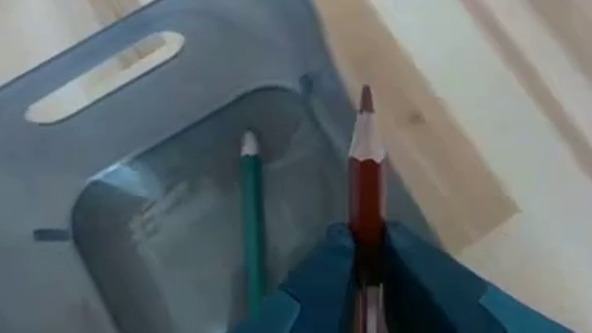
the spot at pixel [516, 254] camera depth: 21.7 centimeters
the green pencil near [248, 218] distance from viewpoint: 22.4 centimeters
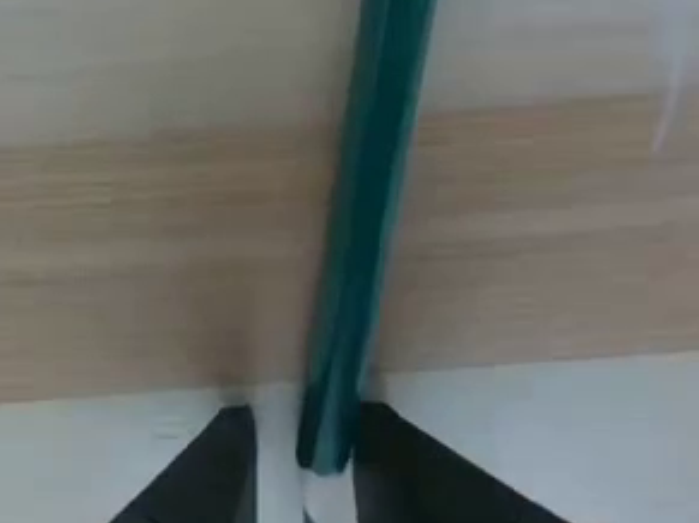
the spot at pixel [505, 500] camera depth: 7.8 centimeters
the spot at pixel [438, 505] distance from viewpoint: 7.9 centimeters
